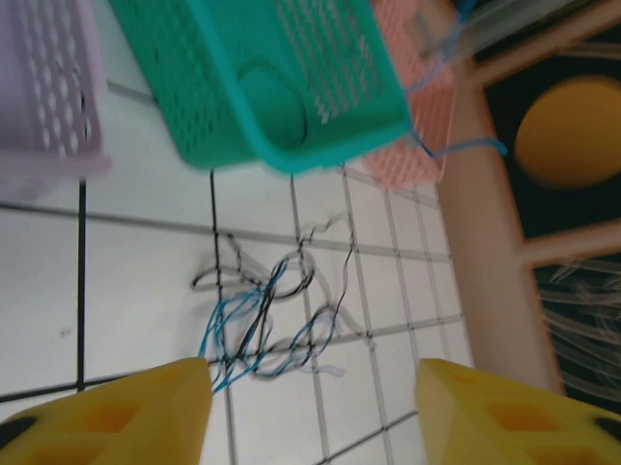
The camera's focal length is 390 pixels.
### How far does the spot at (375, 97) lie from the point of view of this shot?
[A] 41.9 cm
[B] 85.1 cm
A

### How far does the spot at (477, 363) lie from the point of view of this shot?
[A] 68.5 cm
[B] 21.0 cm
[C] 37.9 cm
A

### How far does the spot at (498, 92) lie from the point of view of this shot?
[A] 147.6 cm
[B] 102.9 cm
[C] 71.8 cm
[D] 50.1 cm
C

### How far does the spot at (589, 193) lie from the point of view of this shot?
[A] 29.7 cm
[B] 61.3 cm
B

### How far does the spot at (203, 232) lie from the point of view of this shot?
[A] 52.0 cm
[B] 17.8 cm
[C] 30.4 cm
C

